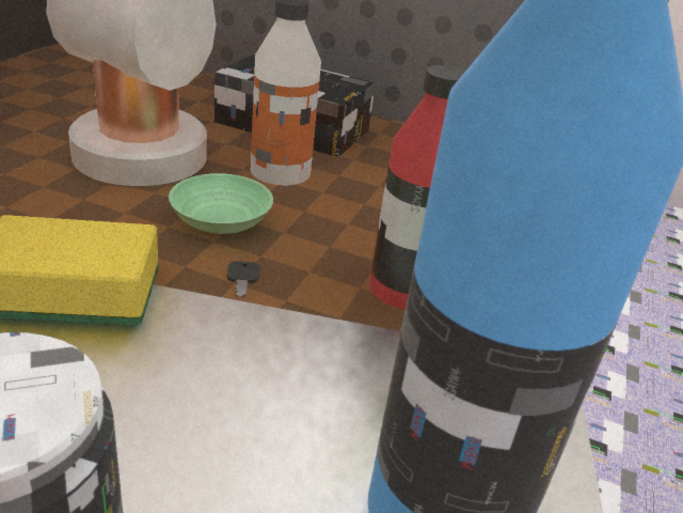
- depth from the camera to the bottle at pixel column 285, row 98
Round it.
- 0.63 m
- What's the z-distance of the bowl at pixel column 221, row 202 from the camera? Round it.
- 0.63 m
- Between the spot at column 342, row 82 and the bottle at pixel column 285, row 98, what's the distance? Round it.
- 0.16 m
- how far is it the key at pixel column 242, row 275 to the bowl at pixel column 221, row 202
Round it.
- 0.12 m
